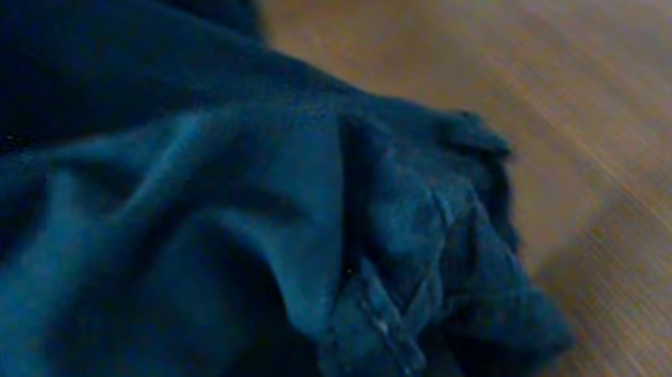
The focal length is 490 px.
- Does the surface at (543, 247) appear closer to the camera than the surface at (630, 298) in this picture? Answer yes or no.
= no
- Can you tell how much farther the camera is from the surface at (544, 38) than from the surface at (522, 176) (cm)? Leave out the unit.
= 6.3
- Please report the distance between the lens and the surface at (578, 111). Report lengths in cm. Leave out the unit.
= 33.3
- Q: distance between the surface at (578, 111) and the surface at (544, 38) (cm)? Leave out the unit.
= 8.9
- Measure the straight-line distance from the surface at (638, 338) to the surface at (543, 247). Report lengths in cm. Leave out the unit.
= 7.4
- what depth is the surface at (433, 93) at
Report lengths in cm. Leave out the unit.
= 42.0
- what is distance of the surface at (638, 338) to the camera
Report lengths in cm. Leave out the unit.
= 23.4
